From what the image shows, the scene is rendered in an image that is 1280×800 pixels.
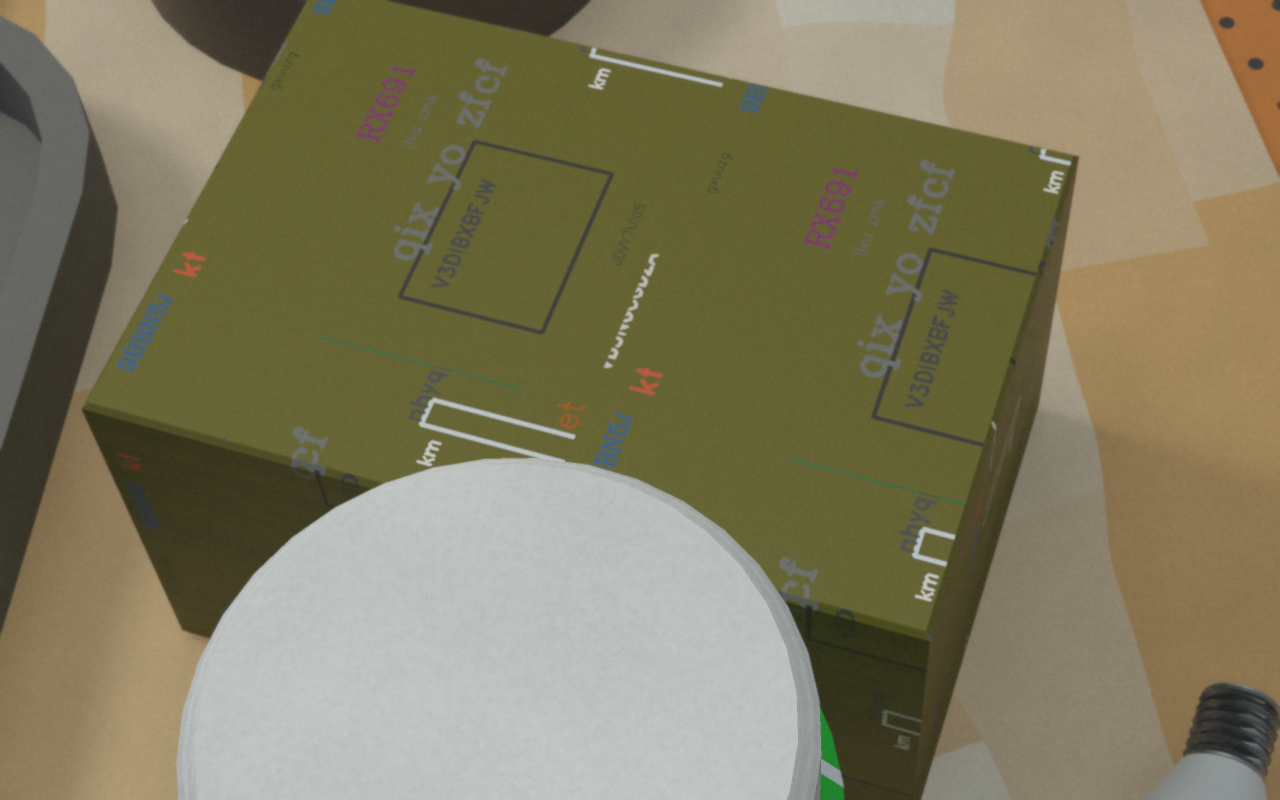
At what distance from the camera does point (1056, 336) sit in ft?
1.267

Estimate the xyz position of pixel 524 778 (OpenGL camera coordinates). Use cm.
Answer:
(-1.0, -3.2, -20.1)

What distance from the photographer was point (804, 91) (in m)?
0.418

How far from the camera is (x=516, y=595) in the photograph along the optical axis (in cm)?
21.1

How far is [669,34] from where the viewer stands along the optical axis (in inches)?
16.81

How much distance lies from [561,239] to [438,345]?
23 millimetres

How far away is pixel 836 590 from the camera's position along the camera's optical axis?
29.0 cm

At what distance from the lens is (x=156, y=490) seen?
32.5 centimetres

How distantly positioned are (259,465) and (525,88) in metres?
0.069

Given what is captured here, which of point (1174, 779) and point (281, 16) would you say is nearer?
point (1174, 779)

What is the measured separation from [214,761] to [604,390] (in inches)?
4.48

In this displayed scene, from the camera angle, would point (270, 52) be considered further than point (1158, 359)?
Yes

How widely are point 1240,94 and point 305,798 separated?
0.265 meters

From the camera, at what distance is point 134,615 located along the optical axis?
0.367 meters

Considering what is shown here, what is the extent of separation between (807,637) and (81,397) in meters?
0.150

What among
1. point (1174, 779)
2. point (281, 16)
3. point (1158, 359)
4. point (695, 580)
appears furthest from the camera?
point (281, 16)

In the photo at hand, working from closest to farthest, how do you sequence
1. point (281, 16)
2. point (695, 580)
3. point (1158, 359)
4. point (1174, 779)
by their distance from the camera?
point (695, 580) → point (1174, 779) → point (1158, 359) → point (281, 16)

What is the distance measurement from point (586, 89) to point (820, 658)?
0.297ft

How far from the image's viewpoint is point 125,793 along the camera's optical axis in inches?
13.78

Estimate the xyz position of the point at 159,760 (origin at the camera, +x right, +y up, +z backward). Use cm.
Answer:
(-7.2, -5.4, -35.3)

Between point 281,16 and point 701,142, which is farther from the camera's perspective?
point 281,16

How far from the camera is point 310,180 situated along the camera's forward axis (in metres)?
0.330

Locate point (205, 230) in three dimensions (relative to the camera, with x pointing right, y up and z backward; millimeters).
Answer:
(-60, 23, -326)
